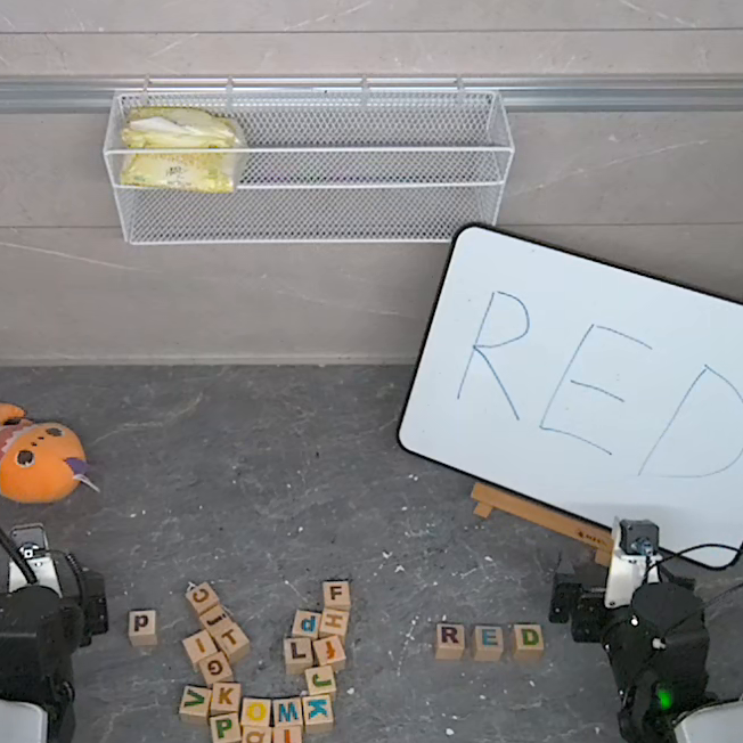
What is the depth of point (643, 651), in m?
0.73
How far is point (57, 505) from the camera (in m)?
1.07
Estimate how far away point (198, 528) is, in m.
1.06
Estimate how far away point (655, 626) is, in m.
0.71
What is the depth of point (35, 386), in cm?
121.9
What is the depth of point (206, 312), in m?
1.21
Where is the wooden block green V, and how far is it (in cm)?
(194, 701), 88.1 cm
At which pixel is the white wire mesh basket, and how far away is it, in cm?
(173, 184), 88.1 cm
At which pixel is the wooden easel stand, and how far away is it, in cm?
(487, 499), 103.5 cm
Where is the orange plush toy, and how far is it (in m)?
(19, 457), 1.014 m
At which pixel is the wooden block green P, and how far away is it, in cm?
(226, 729), 86.2 cm
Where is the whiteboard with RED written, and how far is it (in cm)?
(598, 390), 94.6 cm
